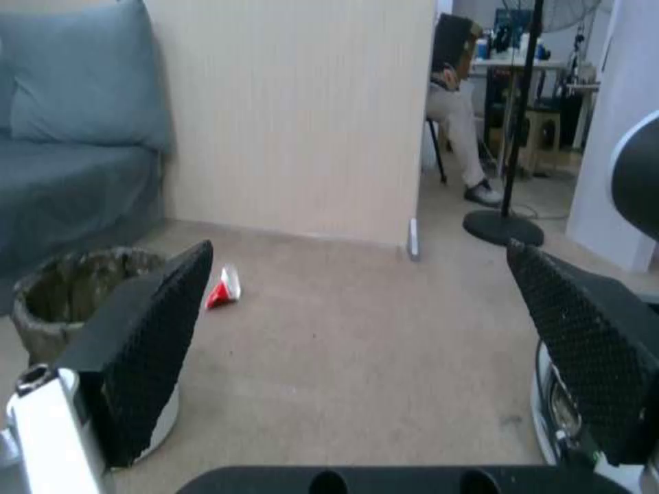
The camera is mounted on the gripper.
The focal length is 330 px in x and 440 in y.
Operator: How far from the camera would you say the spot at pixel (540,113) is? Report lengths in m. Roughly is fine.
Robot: Estimated at 3.3 meters.
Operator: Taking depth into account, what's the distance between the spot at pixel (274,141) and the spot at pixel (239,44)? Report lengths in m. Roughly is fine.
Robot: Around 0.3 meters, point to point.
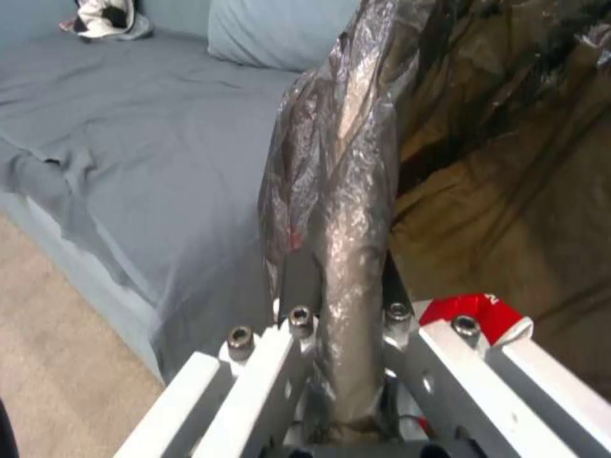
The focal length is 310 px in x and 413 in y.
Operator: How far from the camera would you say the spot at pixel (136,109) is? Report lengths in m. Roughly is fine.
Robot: Estimated at 0.6 meters.
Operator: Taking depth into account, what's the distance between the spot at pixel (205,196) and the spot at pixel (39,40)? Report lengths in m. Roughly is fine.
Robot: Around 1.1 meters, point to point.
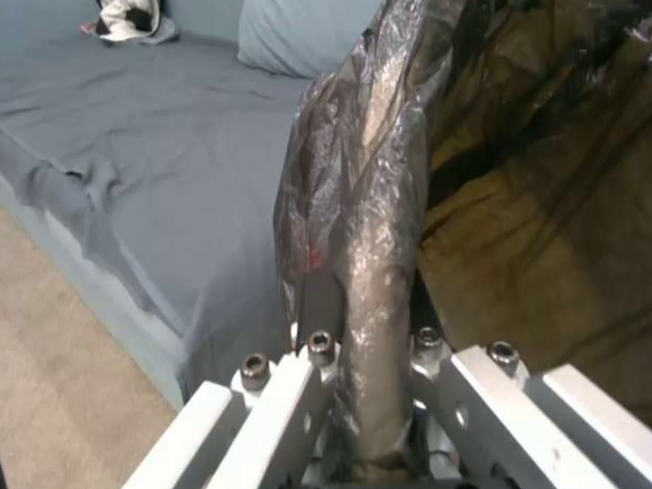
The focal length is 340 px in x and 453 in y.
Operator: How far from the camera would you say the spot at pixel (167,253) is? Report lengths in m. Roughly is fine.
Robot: Estimated at 0.4 meters.
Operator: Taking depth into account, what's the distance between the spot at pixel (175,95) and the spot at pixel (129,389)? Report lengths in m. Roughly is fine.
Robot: Around 0.5 meters, point to point.
